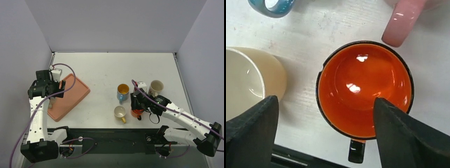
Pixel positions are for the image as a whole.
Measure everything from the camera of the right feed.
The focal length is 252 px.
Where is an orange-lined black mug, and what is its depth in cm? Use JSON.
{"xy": [364, 86], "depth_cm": 30.0}
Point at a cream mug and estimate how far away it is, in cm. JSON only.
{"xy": [230, 86], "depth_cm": 29.0}
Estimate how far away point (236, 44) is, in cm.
32.3
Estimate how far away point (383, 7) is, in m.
0.29
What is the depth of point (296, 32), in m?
0.31
